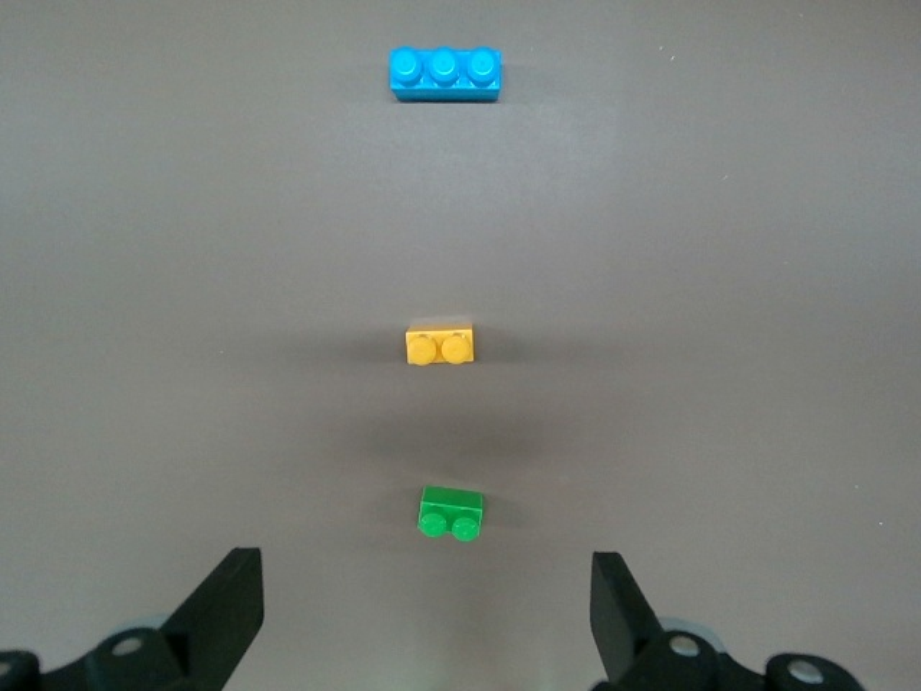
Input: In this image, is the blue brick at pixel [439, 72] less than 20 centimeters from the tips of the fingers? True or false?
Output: False
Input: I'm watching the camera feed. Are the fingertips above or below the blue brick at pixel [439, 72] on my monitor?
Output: Below
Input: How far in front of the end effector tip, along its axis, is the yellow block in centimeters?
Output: About 35.9 centimeters
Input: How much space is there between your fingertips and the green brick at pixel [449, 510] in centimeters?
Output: About 40.1 centimeters
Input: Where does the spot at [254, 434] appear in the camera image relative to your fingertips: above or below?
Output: Above
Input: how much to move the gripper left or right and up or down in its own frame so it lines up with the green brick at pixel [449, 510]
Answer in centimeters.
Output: 0.6 centimeters to the left, 12.9 centimeters down
